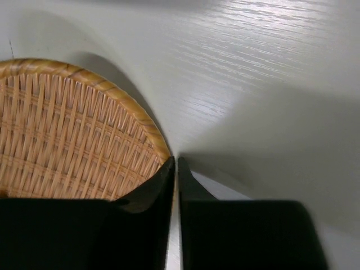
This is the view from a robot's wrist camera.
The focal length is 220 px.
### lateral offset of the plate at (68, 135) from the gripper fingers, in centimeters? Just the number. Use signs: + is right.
-8.1

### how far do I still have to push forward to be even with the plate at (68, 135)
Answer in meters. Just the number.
0.021

